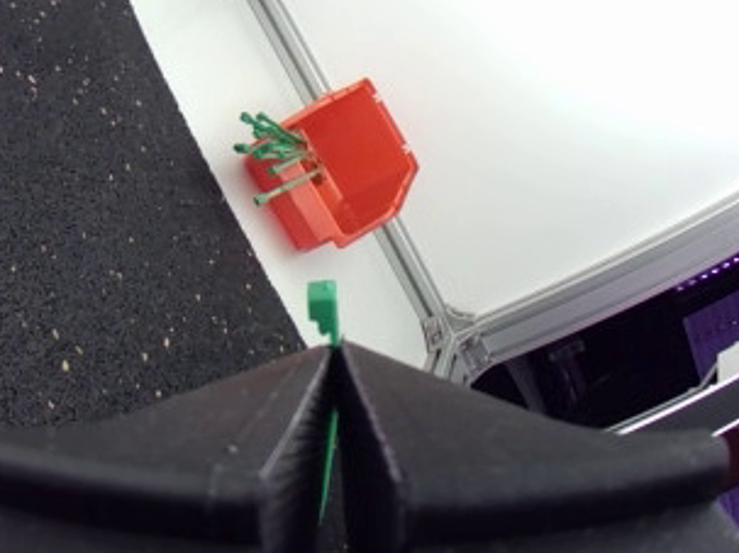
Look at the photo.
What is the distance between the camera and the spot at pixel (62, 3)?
37.5 cm.
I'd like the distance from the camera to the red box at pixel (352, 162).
74.0 cm.
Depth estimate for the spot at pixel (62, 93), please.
35.2 cm.
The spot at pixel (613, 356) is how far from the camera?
190.4 cm.
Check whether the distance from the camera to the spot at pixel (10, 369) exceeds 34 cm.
No.
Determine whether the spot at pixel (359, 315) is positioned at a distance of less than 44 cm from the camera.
No.
